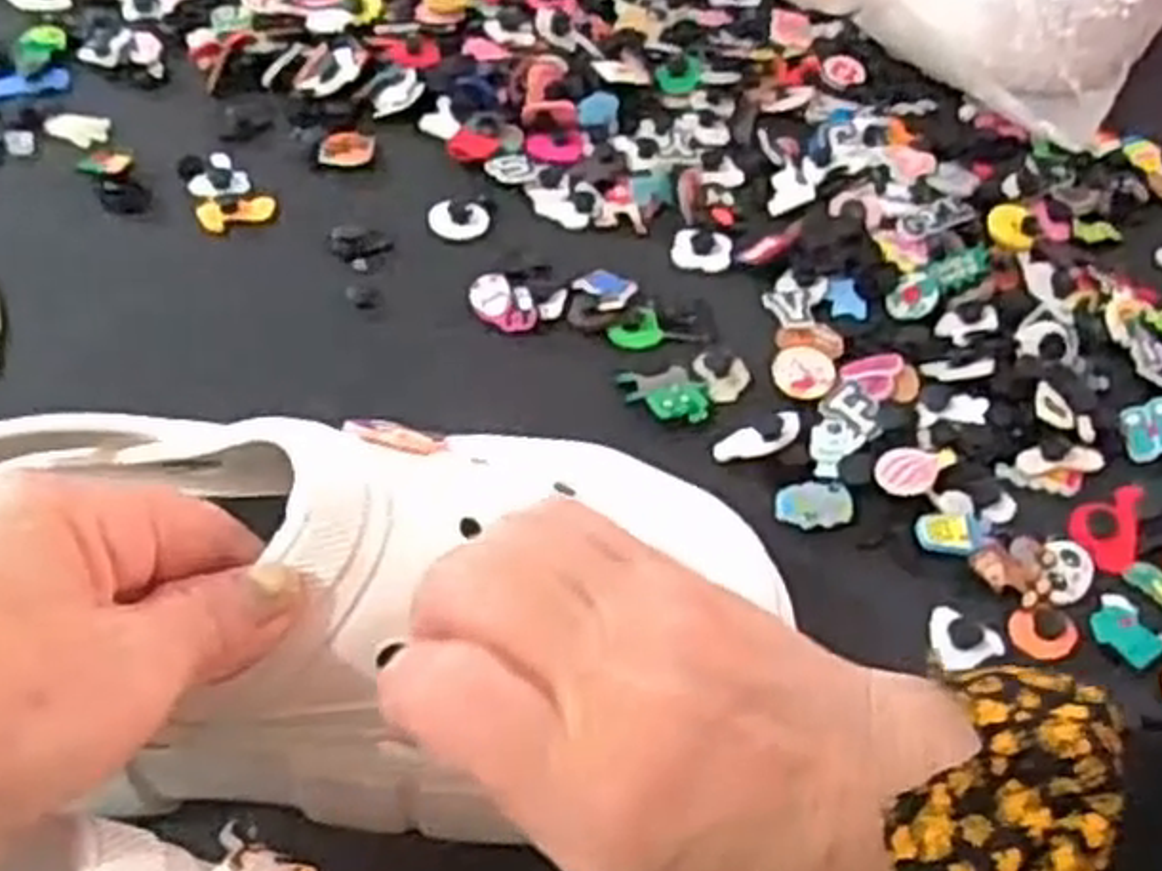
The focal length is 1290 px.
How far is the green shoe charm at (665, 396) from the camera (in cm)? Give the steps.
Opposite edges: (625, 402), (709, 393)
Physical size: about 3.3 cm
Apparent size = sqrt((709 - 625)^2 + (402 - 393)^2) = 84 px
Depth = focal length * physical size / apparent size = 1290 * 3.3 / 84 = 50.7 cm
